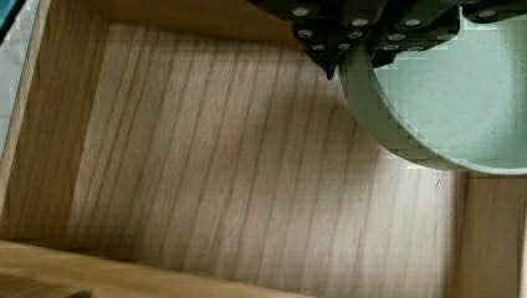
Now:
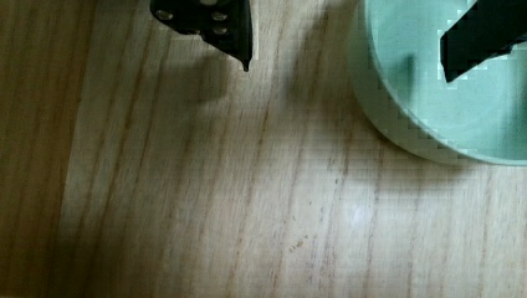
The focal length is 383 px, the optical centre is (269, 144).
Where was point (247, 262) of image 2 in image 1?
[168, 245]
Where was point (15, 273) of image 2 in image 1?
[44, 241]
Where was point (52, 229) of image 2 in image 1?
[65, 219]
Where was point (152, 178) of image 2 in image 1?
[119, 194]
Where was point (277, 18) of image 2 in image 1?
[196, 104]
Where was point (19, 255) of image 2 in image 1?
[46, 232]
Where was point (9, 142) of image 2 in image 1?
[43, 178]
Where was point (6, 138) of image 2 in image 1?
[41, 176]
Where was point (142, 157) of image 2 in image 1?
[114, 182]
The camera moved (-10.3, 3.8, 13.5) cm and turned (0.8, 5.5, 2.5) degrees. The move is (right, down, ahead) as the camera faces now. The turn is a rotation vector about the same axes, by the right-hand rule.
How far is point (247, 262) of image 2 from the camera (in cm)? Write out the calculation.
Same point in image 1: (168, 245)
Lens distortion: small
Corrected for the turn = (168, 245) rotated by (-0.8, -5.5, -2.5) degrees = (132, 259)
Disparity in x = 132 - 247 = -115 px
Pixels from centre = 132 - 269 = -137 px
Depth = (focal length * move right - pixels from centre * move ahead) / disparity = (383 * (-10.3) - (-137) * 13.5) / (-115) = (-3944.9 - (-1849.5)) / (-115) = -2095.4 / (-115) = 18.2 cm
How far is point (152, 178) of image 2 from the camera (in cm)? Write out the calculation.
Same point in image 1: (119, 194)
Lens distortion: small
Corrected for the turn = (119, 194) rotated by (-0.8, -5.5, -2.5) degrees = (77, 209)
Disparity in x = 77 - 152 = -75 px
Pixels from centre = 77 - 269 = -192 px
Depth = (focal length * move right - pixels from centre * move ahead) / disparity = (383 * (-10.3) - (-192) * 13.5) / (-75) = (-3944.9 - (-2592)) / (-75) = -1352.9 / (-75) = 18.0 cm
